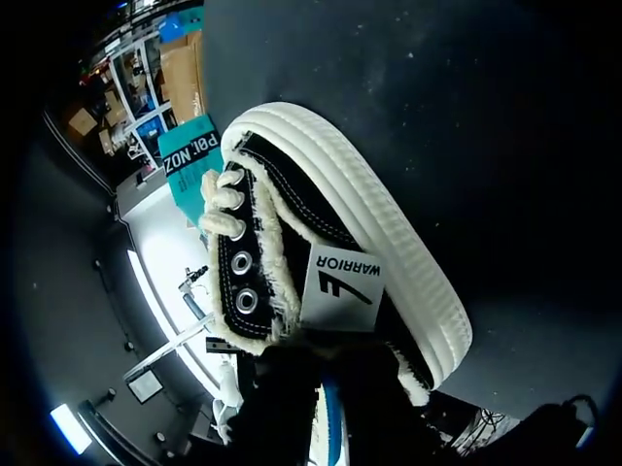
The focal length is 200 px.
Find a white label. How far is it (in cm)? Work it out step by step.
Pixel: (344, 283)
Edges: (305, 285), (381, 297)
Span in pixels = √((381 − 305)² + (297 − 285)²) = 77 px
True span ≈ 3.5 cm
Depth = focal length × true span ÷ span in pixels = 200 × 3.5 ÷ 77 = 9.1 cm
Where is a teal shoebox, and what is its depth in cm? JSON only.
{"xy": [190, 146], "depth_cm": 34.9}
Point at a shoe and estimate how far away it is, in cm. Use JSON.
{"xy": [296, 188], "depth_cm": 10.2}
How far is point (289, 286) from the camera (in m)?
0.094
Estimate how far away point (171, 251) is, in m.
2.242
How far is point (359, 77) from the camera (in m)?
0.072
